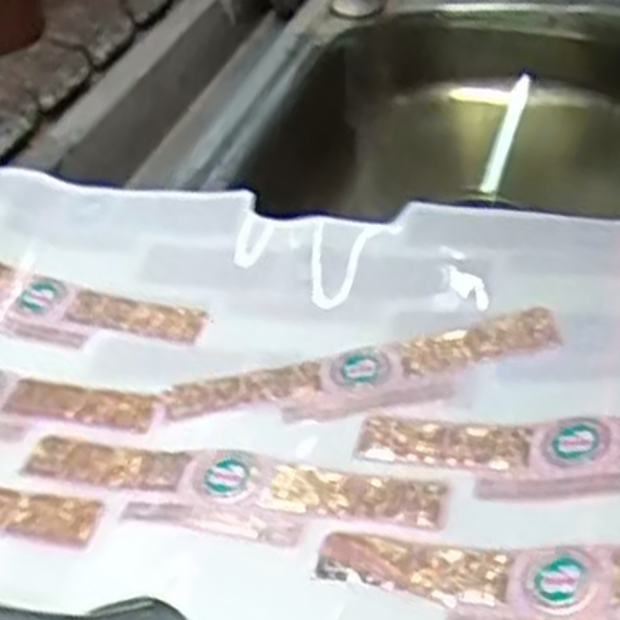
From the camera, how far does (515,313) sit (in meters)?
0.54

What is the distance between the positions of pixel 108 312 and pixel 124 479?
119 millimetres

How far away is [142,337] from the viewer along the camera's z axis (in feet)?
1.89

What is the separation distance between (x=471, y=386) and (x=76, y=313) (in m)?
0.22

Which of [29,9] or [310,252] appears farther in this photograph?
[29,9]

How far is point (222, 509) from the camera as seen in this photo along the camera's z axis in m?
0.48

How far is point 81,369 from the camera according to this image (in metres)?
0.56

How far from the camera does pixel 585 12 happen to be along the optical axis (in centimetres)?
87.4

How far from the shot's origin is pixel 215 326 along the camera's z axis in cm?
57.9

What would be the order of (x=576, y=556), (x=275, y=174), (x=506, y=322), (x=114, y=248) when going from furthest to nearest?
1. (x=275, y=174)
2. (x=114, y=248)
3. (x=506, y=322)
4. (x=576, y=556)

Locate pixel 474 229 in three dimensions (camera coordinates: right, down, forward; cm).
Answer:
(8.8, -4.3, 57.9)

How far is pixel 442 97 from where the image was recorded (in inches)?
33.34

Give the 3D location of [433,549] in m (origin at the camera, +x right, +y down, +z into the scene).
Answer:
(0.050, 0.095, 0.449)

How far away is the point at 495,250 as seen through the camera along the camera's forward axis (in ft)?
1.85

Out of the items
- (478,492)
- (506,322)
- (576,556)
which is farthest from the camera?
(506,322)

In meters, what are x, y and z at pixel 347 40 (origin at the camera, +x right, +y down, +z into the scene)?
(0.032, -0.227, 0.904)

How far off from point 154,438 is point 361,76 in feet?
1.66

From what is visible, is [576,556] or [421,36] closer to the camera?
[576,556]

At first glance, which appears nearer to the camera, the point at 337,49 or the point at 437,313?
the point at 437,313

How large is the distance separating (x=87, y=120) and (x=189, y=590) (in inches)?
15.43

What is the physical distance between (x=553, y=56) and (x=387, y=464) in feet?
1.75

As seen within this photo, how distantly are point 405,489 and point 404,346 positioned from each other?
82mm

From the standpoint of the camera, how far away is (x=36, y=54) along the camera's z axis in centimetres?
84.3
